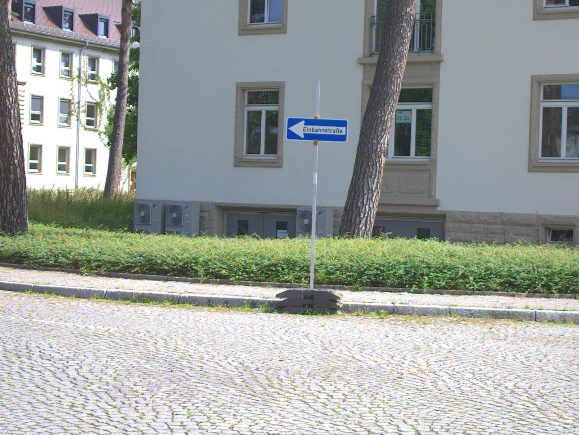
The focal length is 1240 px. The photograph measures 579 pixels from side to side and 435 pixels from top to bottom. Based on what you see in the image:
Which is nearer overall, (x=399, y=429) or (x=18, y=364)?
(x=399, y=429)

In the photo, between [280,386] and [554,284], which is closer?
[280,386]

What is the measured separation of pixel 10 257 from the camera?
66.2 ft

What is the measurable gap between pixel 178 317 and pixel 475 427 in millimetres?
6778

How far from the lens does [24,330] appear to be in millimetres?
12380

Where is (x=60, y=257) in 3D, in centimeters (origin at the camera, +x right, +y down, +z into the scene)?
(-361, 62, 1952)

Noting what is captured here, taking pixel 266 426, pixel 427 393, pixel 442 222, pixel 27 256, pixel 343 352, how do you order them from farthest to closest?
pixel 442 222
pixel 27 256
pixel 343 352
pixel 427 393
pixel 266 426

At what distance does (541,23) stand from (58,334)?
64.3ft

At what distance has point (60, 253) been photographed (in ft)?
64.2

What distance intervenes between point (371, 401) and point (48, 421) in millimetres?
2330

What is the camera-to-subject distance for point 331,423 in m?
8.09

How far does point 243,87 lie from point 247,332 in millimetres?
21210

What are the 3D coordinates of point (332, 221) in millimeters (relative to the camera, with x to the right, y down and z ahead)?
(1086, 94, 31567)

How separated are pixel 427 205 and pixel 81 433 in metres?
23.5

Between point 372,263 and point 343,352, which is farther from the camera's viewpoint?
point 372,263

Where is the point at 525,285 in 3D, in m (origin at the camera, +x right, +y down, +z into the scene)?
(3.41, 0.98, 18.00)

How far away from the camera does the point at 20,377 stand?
9.68 meters

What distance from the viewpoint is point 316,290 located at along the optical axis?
704 inches

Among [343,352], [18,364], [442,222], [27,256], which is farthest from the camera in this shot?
[442,222]

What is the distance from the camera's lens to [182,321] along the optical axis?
14.1 m

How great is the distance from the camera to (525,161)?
29285 millimetres

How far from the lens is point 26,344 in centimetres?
1131

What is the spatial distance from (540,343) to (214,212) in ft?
69.6
